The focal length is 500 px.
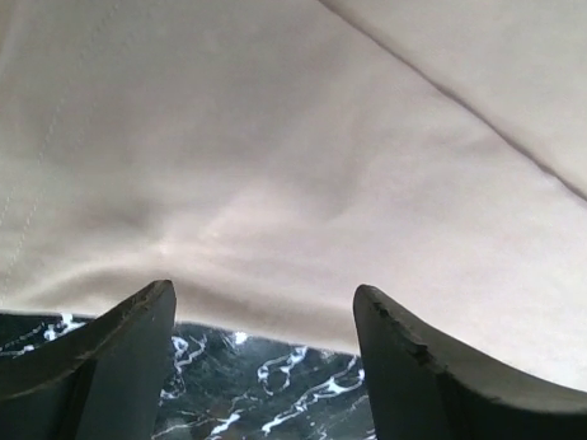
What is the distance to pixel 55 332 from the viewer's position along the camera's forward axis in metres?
0.19

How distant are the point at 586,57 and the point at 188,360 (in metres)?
0.19

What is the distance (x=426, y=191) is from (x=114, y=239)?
0.10m

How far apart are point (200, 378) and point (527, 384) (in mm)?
197

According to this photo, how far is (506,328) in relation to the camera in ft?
0.90

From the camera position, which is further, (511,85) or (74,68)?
(511,85)

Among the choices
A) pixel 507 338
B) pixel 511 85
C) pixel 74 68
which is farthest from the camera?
pixel 507 338

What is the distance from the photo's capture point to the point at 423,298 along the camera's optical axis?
22.8 cm

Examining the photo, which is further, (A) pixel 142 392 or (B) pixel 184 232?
(B) pixel 184 232

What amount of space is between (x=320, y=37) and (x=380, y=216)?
0.07 meters

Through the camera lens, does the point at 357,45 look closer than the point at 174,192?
Yes

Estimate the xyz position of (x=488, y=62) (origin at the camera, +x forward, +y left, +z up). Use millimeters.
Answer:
(136, -52, 42)

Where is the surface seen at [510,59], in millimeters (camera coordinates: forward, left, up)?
(136, -58, 43)

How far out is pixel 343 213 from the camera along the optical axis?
170mm

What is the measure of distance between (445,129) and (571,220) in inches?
3.57

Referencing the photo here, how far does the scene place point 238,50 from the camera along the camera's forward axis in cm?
11.6

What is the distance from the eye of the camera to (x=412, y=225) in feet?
0.60

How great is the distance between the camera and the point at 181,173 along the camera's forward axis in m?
0.14

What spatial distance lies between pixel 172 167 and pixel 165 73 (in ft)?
0.10

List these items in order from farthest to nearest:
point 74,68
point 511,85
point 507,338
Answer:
point 507,338 > point 511,85 > point 74,68

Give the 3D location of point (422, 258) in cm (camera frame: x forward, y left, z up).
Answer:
(20.2, -5.2, -1.6)

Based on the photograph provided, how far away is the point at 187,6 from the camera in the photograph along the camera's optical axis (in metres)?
0.11

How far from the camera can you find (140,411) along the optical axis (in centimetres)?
11.3
